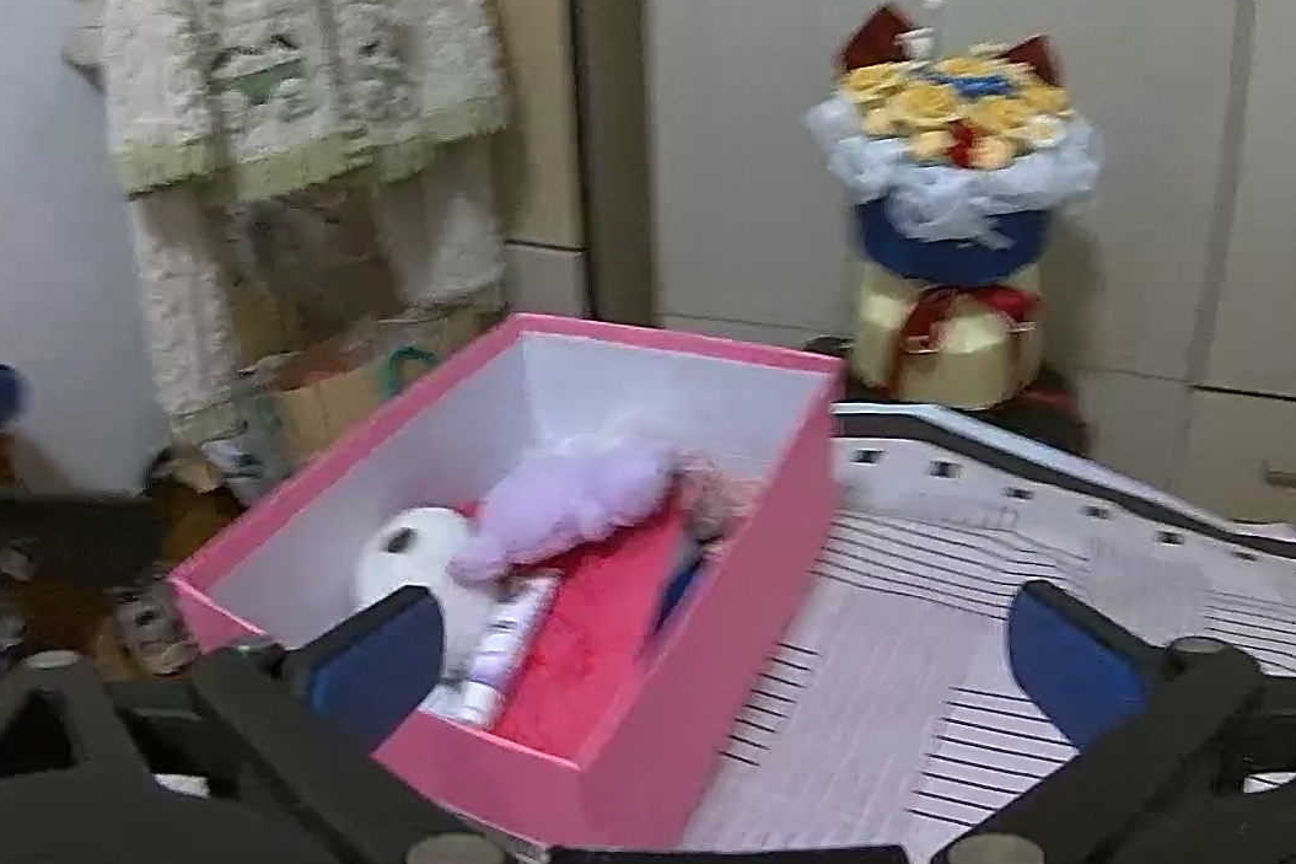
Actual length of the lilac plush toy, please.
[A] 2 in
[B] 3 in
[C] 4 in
[C]

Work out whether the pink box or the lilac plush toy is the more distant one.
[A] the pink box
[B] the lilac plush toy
[A]

